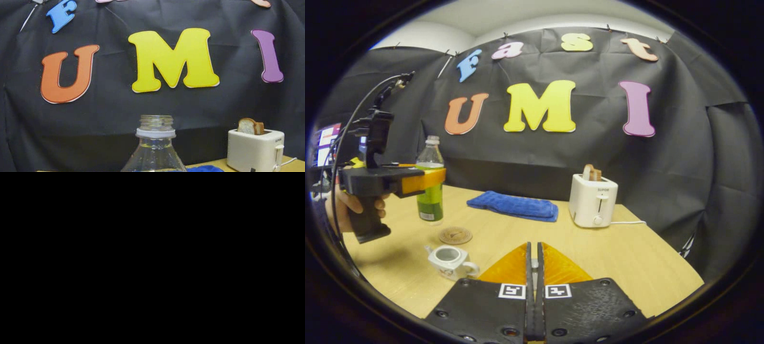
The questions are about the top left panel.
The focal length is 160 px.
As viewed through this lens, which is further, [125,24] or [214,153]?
[125,24]

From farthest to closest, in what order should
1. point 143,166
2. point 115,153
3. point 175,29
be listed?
point 175,29, point 115,153, point 143,166

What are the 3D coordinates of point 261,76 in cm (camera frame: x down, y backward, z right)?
(-7.5, -56.6, 47.1)

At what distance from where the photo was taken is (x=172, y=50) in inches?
23.48

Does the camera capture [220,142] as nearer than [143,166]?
No

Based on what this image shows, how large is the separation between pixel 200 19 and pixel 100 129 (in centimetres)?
67.5

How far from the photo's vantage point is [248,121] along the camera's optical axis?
17.14 inches

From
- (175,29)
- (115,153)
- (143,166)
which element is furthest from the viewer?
(175,29)

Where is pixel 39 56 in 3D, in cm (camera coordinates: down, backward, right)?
(-20.9, -63.5, -55.7)

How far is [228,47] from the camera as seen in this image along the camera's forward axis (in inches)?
23.54

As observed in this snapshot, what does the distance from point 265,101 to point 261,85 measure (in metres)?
0.080

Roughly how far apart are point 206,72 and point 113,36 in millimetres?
417

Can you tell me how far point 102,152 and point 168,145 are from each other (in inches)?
19.81

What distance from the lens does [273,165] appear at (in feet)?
0.973

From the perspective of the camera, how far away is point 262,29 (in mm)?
622

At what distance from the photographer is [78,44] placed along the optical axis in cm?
65.0

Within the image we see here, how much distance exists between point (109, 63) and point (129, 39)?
0.471 feet

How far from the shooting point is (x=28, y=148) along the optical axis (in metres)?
0.513

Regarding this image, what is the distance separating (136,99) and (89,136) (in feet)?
0.774

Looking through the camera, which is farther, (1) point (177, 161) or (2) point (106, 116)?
(2) point (106, 116)

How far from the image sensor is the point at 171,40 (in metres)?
0.610

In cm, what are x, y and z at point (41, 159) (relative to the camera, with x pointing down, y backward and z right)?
(34.5, -50.7, -51.7)

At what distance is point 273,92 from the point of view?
55.5 centimetres
